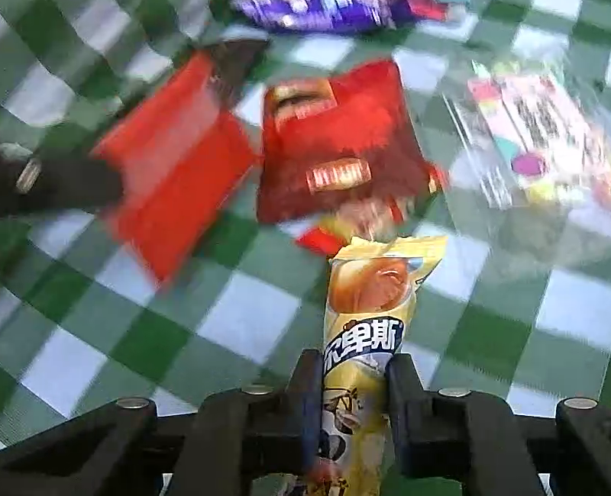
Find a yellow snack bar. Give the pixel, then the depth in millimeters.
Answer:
[367,331], 136 millimeters

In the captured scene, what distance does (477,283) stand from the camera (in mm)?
223

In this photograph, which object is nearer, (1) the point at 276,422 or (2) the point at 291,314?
(1) the point at 276,422

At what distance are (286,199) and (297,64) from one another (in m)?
0.12

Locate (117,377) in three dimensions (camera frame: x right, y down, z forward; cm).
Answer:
(-7.7, 5.2, 22.0)

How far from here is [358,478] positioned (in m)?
0.12

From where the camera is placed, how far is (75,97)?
0.964 ft

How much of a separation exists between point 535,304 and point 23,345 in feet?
0.73

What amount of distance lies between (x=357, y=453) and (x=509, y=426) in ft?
0.16

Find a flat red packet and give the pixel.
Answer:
[176,171]

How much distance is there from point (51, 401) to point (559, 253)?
0.22m

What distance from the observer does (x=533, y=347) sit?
20.3 centimetres

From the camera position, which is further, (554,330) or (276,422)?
(554,330)

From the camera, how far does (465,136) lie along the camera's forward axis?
0.27m

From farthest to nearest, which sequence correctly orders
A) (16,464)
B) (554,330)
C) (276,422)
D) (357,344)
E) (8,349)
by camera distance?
(8,349) > (554,330) > (357,344) > (276,422) > (16,464)

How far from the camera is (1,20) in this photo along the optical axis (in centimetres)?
24.0

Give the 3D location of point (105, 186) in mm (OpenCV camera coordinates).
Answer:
(-50, -15, 137)

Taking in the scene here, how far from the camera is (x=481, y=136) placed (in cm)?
25.8

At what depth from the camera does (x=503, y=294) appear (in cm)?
21.8
